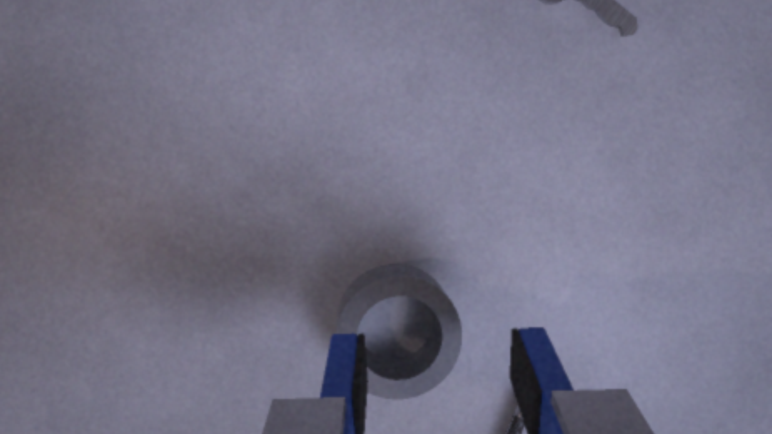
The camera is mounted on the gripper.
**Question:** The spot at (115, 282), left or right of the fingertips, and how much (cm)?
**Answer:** It's 12.1cm to the left.

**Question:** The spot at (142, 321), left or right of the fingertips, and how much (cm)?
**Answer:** It's 11.2cm to the left.

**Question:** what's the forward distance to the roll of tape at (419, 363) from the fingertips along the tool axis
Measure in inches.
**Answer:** 1.0in along the approach axis.

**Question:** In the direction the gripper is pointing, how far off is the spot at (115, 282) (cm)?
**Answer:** I'd say 3.2cm.

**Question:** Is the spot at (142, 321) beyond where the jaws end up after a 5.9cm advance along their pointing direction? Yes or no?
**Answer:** no

